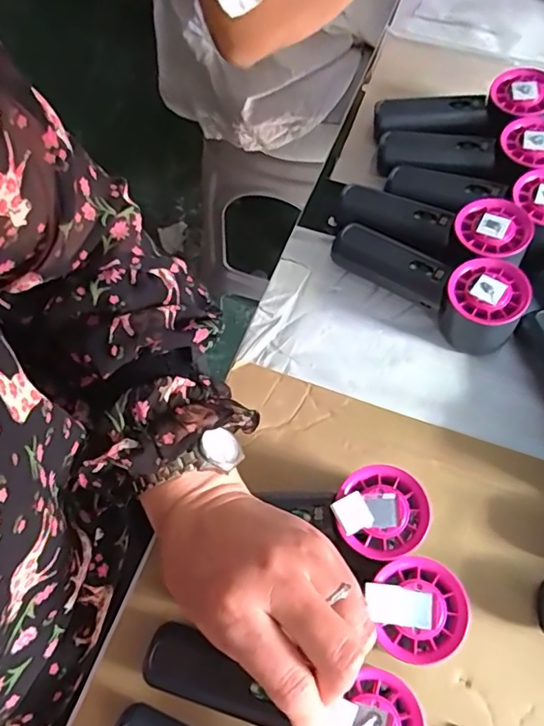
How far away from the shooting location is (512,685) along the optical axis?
32.1 cm

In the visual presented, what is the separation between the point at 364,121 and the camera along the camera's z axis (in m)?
0.541

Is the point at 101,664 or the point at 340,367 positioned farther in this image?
the point at 340,367

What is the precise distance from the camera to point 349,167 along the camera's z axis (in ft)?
1.724

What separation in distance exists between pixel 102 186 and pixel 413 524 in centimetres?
28.1

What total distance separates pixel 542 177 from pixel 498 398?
0.183 metres

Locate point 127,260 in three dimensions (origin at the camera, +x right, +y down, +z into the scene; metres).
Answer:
(-0.087, -0.061, 0.332)

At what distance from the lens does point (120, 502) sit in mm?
322

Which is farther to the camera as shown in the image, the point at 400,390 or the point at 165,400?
the point at 400,390

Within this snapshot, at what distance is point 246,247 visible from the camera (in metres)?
1.585

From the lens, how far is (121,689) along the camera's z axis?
1.068 feet

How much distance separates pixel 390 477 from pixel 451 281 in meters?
0.159

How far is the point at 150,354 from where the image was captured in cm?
32.3

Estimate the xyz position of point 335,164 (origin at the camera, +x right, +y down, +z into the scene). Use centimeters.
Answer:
(6.2, -18.9, 52.5)

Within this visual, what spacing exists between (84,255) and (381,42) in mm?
466

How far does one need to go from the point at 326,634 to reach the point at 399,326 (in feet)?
0.888

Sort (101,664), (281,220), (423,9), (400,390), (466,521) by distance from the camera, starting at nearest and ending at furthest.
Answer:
(101,664) < (466,521) < (400,390) < (423,9) < (281,220)

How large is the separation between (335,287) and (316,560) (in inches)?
10.14

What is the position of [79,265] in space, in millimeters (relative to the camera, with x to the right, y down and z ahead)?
(-113, -57, 325)

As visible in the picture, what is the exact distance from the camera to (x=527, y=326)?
0.413m

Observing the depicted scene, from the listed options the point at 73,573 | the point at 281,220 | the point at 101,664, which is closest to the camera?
the point at 73,573

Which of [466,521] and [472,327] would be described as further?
[472,327]

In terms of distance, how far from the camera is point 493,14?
0.607 m
